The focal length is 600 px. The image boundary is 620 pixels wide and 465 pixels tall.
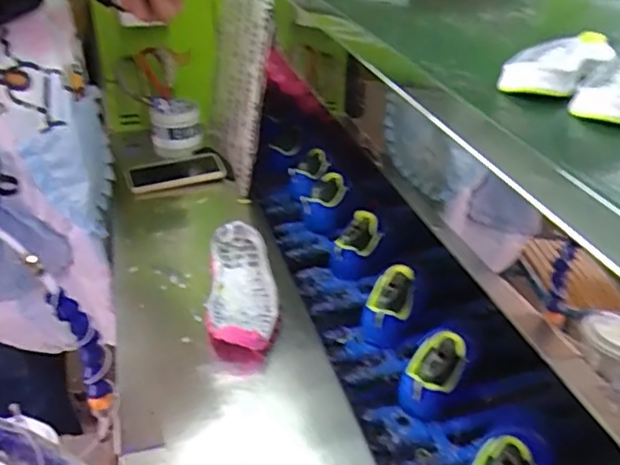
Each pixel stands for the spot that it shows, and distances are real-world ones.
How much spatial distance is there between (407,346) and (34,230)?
22.51 inches

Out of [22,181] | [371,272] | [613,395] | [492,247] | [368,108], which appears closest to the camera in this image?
[613,395]

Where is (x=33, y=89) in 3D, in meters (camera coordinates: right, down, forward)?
(-0.381, -0.197, 0.829)

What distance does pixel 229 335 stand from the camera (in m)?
0.713

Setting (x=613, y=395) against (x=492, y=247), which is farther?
(x=492, y=247)

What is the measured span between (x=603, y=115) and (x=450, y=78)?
0.522 feet

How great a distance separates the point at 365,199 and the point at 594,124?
59.1 centimetres

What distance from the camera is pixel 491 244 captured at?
125.5cm

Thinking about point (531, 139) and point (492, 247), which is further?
point (492, 247)

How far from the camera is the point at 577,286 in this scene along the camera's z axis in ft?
3.093

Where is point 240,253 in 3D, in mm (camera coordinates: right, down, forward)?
(-104, 31, 906)

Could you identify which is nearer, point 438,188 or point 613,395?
point 613,395

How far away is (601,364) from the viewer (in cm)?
84.2

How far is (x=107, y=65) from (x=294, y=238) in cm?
71.8

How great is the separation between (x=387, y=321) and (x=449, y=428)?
151 millimetres

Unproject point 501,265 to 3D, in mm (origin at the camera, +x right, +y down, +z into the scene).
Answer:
(398, 68, 1250)

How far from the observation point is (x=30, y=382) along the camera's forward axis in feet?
3.698

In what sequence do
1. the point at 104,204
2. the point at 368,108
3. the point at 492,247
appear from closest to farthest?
the point at 104,204
the point at 492,247
the point at 368,108

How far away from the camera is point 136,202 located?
112.1 centimetres

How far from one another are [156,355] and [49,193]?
0.989ft

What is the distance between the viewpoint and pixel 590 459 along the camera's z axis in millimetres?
663

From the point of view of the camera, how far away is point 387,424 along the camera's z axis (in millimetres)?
692

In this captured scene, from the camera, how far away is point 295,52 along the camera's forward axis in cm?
131.0
